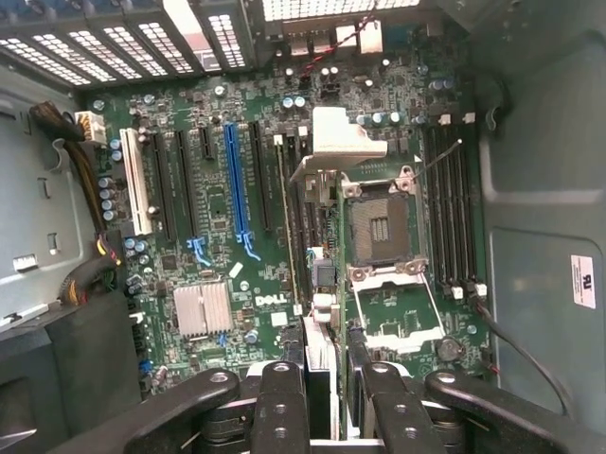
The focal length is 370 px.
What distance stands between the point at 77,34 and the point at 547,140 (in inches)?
11.65

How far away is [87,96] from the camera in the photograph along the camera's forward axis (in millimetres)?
304

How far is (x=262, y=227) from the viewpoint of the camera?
1.033ft

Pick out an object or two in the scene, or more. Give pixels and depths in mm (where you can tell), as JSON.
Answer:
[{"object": "motherboard", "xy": [217, 217], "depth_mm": 316}, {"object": "open CPU socket", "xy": [379, 227], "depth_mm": 319}, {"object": "gpu", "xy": [324, 284]}]

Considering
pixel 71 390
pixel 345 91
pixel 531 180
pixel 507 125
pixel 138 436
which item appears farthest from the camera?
pixel 345 91

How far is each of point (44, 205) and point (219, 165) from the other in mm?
128

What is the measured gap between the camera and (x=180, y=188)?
0.312 metres

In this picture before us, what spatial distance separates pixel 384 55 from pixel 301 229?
0.160m

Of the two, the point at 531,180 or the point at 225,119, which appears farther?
the point at 225,119

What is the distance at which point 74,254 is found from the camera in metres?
0.278

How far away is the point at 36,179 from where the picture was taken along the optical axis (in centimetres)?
24.7

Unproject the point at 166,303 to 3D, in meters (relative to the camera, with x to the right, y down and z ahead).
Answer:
(-0.117, 0.062, 0.320)

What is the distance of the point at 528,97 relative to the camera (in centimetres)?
25.2

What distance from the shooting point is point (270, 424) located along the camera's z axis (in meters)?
0.080

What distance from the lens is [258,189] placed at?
0.308 meters

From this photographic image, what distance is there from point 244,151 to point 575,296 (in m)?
0.255

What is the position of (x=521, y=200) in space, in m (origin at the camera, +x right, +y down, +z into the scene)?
(0.162, -0.023, 0.273)

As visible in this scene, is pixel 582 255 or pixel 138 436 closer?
pixel 138 436
